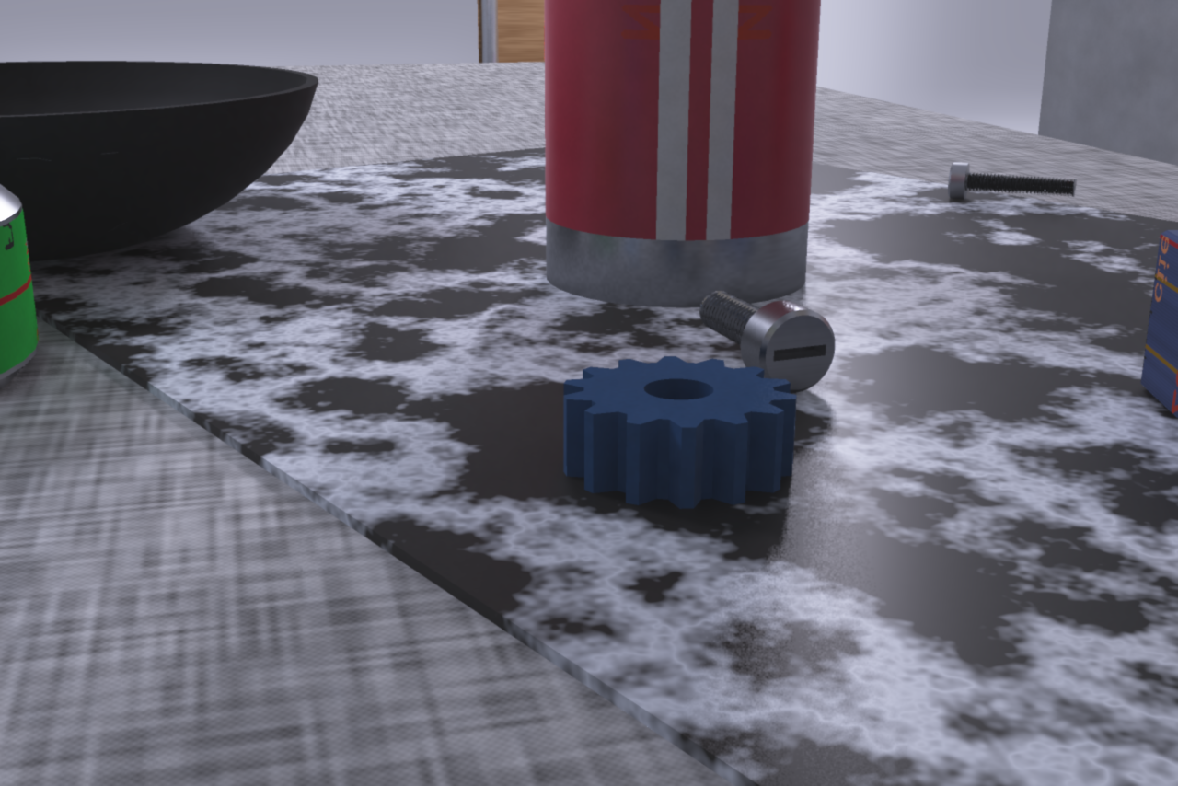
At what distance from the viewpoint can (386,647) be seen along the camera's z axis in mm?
157

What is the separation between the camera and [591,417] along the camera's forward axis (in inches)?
7.63

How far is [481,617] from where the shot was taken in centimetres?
16.4

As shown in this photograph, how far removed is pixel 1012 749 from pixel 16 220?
195 millimetres

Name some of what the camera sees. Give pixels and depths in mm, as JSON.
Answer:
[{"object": "bolt", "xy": [1003, 183], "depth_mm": 428}]

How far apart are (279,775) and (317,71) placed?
0.838 meters

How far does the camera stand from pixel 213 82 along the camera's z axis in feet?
1.400

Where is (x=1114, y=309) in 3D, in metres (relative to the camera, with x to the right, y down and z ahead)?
(0.116, -0.018, 0.301)

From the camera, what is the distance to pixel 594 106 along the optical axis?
294 millimetres

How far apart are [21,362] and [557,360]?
0.321ft

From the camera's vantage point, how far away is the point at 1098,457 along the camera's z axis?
0.212 metres

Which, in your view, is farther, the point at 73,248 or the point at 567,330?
the point at 73,248

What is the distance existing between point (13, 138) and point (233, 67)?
139 millimetres

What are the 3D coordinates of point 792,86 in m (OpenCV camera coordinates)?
(0.044, -0.066, 0.296)

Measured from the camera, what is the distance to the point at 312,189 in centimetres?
45.0

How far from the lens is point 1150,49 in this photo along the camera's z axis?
39.14 inches

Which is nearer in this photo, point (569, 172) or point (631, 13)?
point (631, 13)

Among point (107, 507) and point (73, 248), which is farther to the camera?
point (73, 248)
